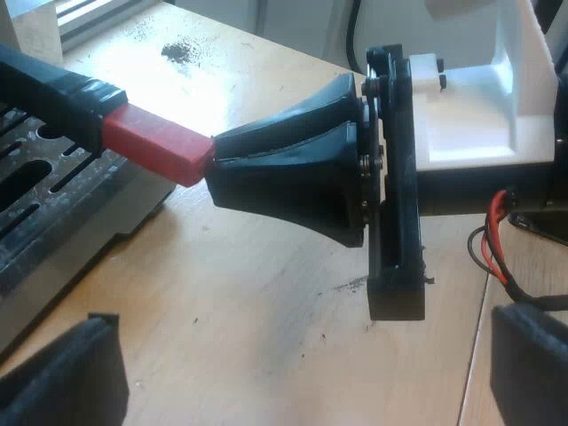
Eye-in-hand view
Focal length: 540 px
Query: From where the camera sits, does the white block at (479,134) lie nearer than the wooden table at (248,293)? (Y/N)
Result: Y
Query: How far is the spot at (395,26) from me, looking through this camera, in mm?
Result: 1336 millimetres
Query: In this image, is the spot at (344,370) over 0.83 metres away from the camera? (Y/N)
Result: N
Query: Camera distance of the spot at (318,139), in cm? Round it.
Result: 22 centimetres
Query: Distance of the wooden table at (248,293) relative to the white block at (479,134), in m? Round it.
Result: 0.21 metres
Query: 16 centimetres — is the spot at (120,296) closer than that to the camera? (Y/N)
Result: N
